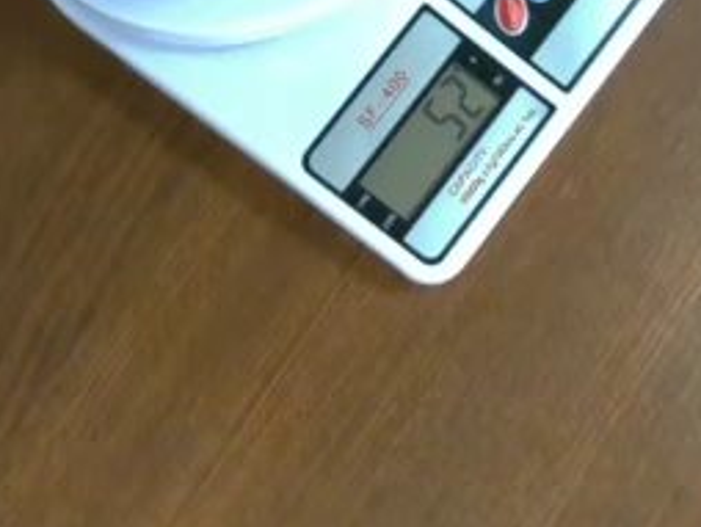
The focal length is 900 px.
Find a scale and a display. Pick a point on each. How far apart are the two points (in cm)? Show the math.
Scale: at (393, 56), depth ≈ 29.2 cm
Display: at (459, 106), depth ≈ 29.4 cm
Difference across the image ≈ 2.7 cm
Depth difference = 29.4 - 29.2 = 0.2 cm
Distance = √(difference across the image² + depth difference²) = √(2.7² + 0.2²) = 2.7 cm
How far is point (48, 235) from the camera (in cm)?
30.5
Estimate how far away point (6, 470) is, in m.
0.296
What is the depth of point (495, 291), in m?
0.306
